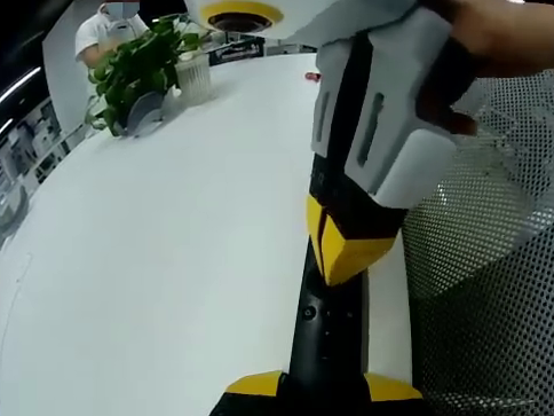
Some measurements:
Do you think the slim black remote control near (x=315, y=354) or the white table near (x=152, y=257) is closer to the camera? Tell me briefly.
I'd say the slim black remote control.
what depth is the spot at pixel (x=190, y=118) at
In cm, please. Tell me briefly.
Its depth is about 47.3 cm.
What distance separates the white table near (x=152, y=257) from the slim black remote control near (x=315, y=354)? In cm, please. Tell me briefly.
Approximately 16.6 cm.
